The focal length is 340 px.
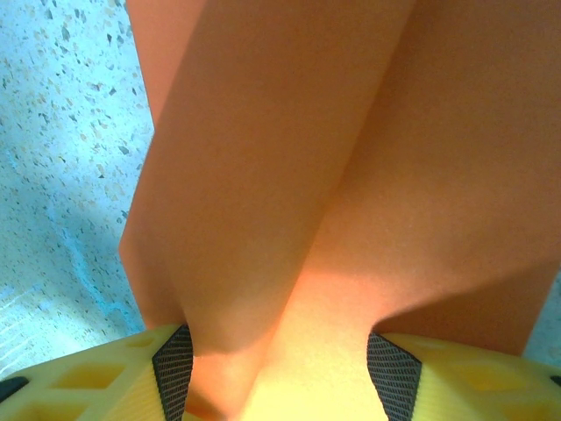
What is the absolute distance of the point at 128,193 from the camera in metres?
0.116

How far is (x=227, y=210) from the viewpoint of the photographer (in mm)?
81

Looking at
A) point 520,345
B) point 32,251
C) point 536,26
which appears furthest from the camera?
point 32,251

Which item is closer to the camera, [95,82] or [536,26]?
[536,26]

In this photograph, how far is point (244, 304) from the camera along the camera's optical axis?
91mm

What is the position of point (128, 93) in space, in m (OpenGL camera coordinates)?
(-0.043, 0.034, -0.095)

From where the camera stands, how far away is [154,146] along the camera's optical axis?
8.6 cm

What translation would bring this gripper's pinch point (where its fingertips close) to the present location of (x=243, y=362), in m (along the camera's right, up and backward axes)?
(-0.013, -0.010, -0.009)

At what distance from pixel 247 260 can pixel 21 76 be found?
0.344 feet

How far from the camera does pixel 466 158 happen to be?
60mm

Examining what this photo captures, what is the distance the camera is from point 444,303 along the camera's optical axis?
75 mm

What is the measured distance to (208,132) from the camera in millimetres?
76

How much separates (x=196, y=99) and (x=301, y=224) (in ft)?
0.120

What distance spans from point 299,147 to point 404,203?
0.96 inches

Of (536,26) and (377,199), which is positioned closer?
(536,26)

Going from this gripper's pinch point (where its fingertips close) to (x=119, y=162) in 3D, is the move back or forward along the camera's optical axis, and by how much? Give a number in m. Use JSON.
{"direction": "forward", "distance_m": 0.018}

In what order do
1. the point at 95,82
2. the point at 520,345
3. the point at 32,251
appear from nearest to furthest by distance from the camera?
the point at 520,345 → the point at 95,82 → the point at 32,251

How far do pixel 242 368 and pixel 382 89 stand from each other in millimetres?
86

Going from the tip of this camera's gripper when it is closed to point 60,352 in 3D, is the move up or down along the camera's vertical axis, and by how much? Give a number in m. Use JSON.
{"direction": "down", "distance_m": 0.065}

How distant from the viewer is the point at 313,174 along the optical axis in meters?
0.074

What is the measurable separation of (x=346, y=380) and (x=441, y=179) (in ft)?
0.219

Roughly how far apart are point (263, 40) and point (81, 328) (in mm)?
203

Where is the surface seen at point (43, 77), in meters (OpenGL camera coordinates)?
(-0.078, 0.045, -0.111)

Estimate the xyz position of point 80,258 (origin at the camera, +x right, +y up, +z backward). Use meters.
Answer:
(-0.093, -0.020, -0.157)

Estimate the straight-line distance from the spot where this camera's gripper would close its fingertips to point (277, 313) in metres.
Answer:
0.008

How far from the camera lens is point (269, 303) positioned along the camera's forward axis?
0.093m
